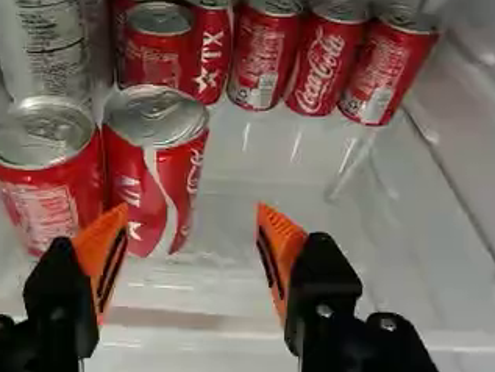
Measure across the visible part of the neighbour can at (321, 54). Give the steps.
Real span ≈ 5.1 cm
Edge pixels: (298, 49), (354, 63)
Span in pixels = √((354 - 298)² + (63 - 49)²) = 58 px
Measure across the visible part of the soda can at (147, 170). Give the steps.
Real span ≈ 5.5 cm
Edge pixels: (107, 167), (200, 175)
Span in pixels = √((200 - 107)² + (175 - 167)²) = 93 px
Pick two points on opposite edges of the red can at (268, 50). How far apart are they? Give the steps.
Real span ≈ 5.3 cm
Edge pixels: (235, 45), (293, 54)
Span in pixels = √((293 - 235)² + (54 - 45)²) = 59 px
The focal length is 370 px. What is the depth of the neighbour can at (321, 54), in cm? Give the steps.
Depth = focal length · real span / span in pixels = 370 · 5.1 / 58 = 32.5 cm
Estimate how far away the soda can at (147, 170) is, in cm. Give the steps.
Depth = focal length · real span / span in pixels = 370 · 5.5 / 93 = 21.9 cm
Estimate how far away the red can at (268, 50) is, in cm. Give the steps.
Depth = focal length · real span / span in pixels = 370 · 5.3 / 59 = 33.2 cm
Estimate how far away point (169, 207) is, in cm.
23.0
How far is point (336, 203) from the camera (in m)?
0.483
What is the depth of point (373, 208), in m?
0.433
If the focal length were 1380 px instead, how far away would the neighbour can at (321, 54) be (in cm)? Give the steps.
Depth = focal length · real span / span in pixels = 1380 · 5.1 / 58 = 121.3 cm
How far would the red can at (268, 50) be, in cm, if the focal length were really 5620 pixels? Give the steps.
Depth = focal length · real span / span in pixels = 5620 · 5.3 / 59 = 504.8 cm
